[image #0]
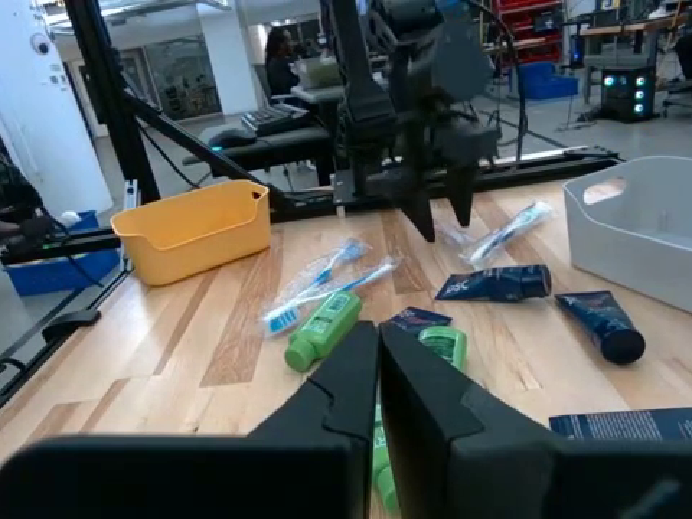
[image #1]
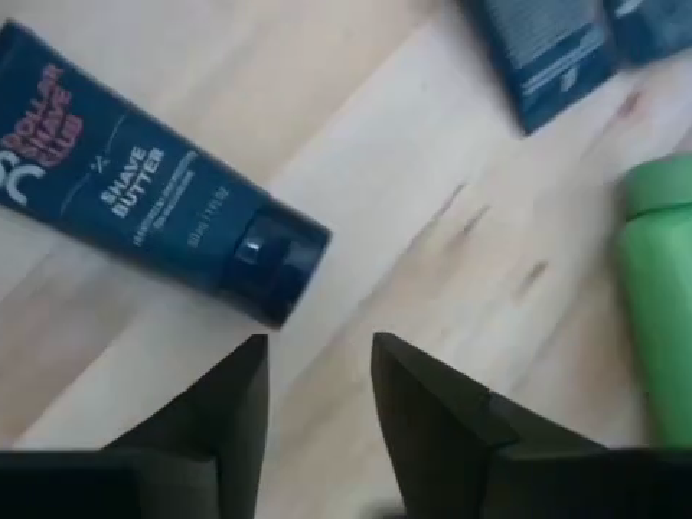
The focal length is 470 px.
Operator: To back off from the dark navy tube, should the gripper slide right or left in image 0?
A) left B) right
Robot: A) left
